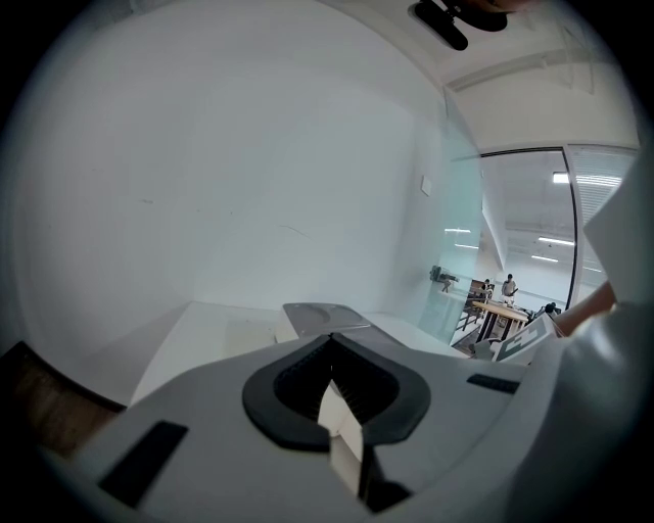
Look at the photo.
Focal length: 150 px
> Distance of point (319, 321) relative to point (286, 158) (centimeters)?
The Euclidean distance from point (286, 158) to point (319, 321) measures 44.4 centimeters.
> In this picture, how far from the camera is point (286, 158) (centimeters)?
The z-distance from the camera to point (286, 158) is 39.6 centimeters.
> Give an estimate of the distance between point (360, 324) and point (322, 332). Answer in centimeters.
The estimated distance from point (322, 332) to point (360, 324) is 11.2 centimeters.
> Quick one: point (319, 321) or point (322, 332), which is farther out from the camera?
Of point (322, 332) and point (319, 321), the more distant from the viewpoint is point (319, 321).
